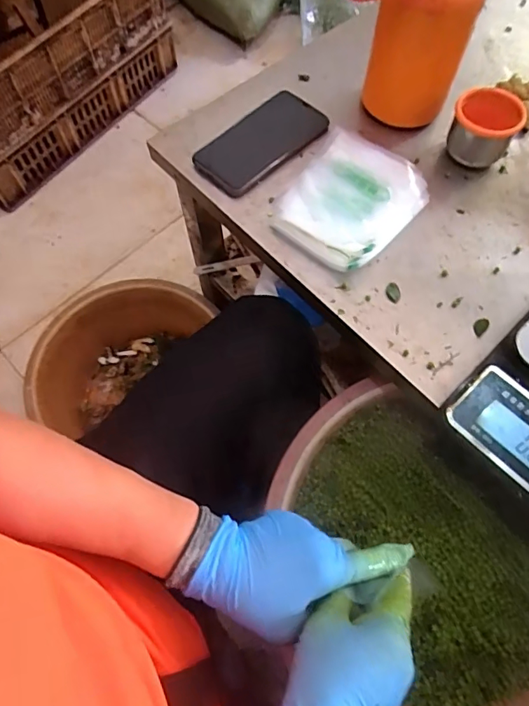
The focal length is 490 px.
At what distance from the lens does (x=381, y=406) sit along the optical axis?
0.534 meters

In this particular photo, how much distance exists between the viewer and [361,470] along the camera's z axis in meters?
0.505

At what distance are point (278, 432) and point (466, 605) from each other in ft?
0.807

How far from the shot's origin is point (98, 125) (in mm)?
1243

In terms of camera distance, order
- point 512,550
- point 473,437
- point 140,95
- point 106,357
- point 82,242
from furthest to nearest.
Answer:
1. point 140,95
2. point 82,242
3. point 106,357
4. point 512,550
5. point 473,437

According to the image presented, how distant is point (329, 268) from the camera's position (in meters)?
0.475

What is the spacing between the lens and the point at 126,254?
108.4 centimetres

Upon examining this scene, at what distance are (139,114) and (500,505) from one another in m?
1.253

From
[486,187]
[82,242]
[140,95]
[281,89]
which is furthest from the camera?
[140,95]

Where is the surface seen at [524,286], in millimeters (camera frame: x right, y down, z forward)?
(253, -65, 474)

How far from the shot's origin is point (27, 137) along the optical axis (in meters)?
1.090

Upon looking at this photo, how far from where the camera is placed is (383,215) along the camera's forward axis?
49.2cm

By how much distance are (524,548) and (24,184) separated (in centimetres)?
120.1

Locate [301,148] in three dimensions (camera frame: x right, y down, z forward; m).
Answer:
(0.042, -0.234, 0.558)

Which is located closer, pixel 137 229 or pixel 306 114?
pixel 306 114

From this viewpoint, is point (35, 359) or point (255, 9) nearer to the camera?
point (35, 359)

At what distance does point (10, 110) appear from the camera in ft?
3.367

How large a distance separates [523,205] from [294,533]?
1.370 ft

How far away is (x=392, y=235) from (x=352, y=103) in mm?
223

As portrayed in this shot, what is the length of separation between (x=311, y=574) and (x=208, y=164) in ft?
1.407

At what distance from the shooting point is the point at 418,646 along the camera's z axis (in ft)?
1.622

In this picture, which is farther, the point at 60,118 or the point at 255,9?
the point at 255,9

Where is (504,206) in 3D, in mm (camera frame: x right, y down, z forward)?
(257, -157, 521)
